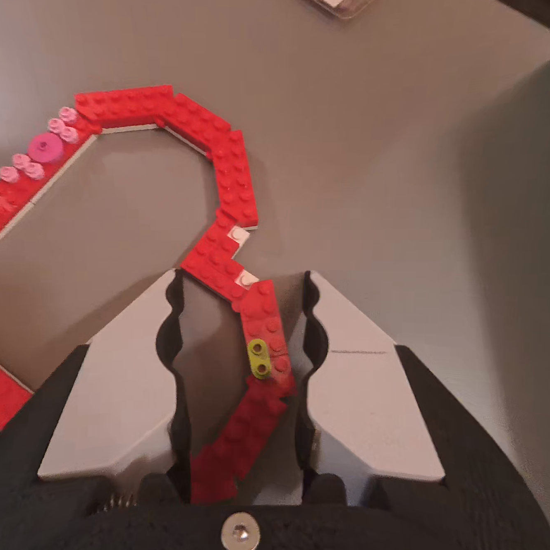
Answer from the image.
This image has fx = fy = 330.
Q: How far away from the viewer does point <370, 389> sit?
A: Approx. 79 millimetres
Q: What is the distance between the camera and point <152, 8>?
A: Approx. 196 millimetres
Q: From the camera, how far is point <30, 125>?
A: Approx. 166 millimetres
